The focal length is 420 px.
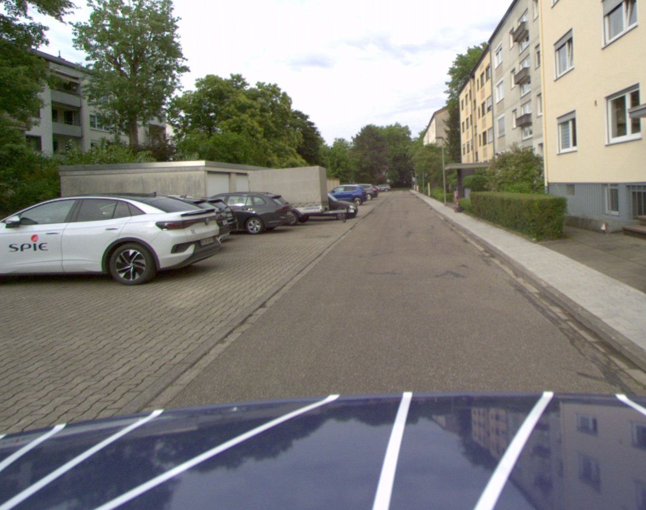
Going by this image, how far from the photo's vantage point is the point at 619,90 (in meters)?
9.05

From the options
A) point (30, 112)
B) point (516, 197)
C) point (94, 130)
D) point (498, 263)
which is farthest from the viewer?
point (94, 130)

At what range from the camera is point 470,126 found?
42624 mm

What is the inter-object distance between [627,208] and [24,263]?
12.8 m

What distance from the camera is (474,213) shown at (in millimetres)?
15703

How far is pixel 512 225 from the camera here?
10.1 meters

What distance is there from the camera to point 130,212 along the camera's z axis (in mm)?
8133

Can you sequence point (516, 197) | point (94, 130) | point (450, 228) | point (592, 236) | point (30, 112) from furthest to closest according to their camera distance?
point (94, 130), point (30, 112), point (450, 228), point (516, 197), point (592, 236)

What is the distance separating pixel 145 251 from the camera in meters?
7.91

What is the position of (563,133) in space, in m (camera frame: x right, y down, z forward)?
(8.91, -4.37, 13.44)

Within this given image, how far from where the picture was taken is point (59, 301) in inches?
319

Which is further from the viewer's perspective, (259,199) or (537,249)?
(259,199)

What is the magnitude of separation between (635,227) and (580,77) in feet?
19.3

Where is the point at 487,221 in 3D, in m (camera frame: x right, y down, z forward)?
(5.76, -1.08, 13.62)

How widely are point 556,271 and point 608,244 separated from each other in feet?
8.82

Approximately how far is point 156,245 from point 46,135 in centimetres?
3680

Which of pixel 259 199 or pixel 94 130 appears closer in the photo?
pixel 259 199

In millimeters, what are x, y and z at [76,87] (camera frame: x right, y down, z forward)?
(-21836, -15527, 41416)

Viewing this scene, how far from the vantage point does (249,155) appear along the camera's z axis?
37.4 m

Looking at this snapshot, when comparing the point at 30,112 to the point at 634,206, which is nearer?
the point at 634,206

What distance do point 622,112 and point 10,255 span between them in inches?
562

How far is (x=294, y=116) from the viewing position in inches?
2084

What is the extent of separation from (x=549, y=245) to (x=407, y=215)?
12821 mm
